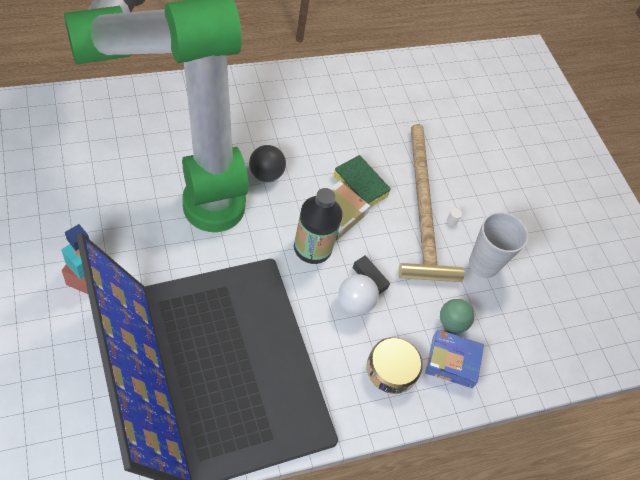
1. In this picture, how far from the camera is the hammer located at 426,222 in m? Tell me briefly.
The depth is 1.31 m.
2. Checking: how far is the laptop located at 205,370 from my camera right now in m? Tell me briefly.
The depth is 1.12 m.
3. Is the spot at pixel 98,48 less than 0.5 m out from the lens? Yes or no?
No
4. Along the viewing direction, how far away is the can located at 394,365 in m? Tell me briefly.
1.15 m or so.
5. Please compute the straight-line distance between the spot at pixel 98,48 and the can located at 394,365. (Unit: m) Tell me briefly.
Just about 0.69 m.
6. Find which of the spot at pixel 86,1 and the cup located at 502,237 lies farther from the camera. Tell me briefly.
The spot at pixel 86,1 is further away.
